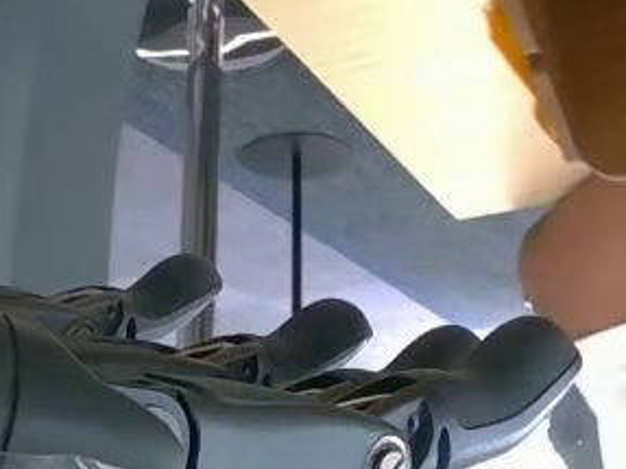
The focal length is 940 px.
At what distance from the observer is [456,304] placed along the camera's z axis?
392.3cm

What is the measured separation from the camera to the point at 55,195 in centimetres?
125.6

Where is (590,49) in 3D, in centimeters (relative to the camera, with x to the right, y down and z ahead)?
(6.6, -4.4, 22.1)

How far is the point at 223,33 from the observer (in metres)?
1.793

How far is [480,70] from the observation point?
0.449 metres

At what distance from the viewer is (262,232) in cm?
293.3

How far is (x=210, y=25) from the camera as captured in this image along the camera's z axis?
5.712 ft

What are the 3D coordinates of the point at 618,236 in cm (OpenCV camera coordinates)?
(18.1, 0.0, 56.6)

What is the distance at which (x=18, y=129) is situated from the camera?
1.229m

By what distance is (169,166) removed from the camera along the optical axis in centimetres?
248.7

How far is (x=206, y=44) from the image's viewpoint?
174.8 cm

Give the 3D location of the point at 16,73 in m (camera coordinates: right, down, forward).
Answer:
(-0.408, -0.223, 1.266)
